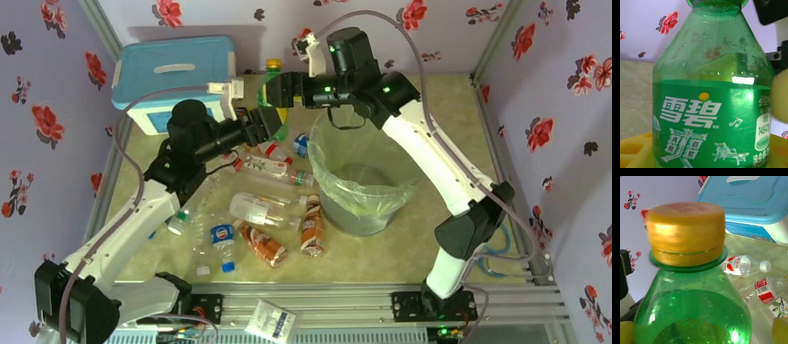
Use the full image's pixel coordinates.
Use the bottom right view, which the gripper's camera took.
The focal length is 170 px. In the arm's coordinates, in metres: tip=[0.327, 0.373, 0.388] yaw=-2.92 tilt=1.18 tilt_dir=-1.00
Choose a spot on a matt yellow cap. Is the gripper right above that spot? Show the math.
Matt yellow cap: at (685, 232)
Going straight down, the gripper lands at: (703, 327)
Offset right in the picture ≈ 0.028 m (as if seen from straight overhead; perspective puts the point's pixel left of the landing spot)
Offset up in the picture ≈ 0.022 m
Picture right, in the arm's axes = (cos(yaw), sin(yaw)) = (cos(-2.92), sin(-2.92)) = (-0.976, -0.220)
Picture up, in the arm's axes = (-sin(yaw), cos(yaw)) = (0.220, -0.976)
Move = offset right · picture right + offset up · picture up = 0.028 · (-0.976, -0.220) + 0.022 · (0.220, -0.976) = (-0.022, -0.028) m
New position = tip + move = (0.327, 0.373) + (-0.022, -0.028) = (0.305, 0.345) m
Length of the move = √((-0.022)² + (-0.028)²) = 0.036 m
Lined up (within 0.02 m)? 0.036 ≥ 0.02, so no
